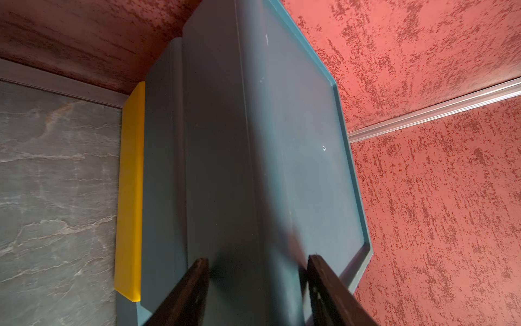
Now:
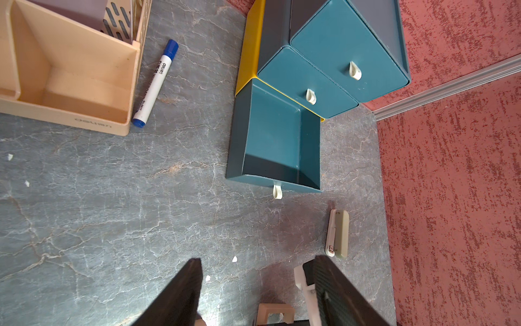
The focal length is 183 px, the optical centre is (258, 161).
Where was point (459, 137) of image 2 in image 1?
[382, 179]
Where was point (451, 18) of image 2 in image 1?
[379, 91]
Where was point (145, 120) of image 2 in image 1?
out of view
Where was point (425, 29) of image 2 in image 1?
[356, 98]
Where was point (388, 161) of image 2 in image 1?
hidden
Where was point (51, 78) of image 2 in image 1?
out of view
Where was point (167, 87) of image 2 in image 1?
out of view
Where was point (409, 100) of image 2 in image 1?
hidden
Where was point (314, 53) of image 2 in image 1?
hidden
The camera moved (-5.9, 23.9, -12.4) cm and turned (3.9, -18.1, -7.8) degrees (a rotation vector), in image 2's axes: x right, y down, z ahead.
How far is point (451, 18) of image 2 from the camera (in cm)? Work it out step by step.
In image 1: (379, 91)
Lens distortion: small, but non-square pixels can throw off triangulation
Estimated depth ≈ 42.5 cm
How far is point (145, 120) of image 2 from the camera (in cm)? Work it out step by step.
In image 1: out of view, so can't triangulate
Estimated depth ≈ 25.2 cm
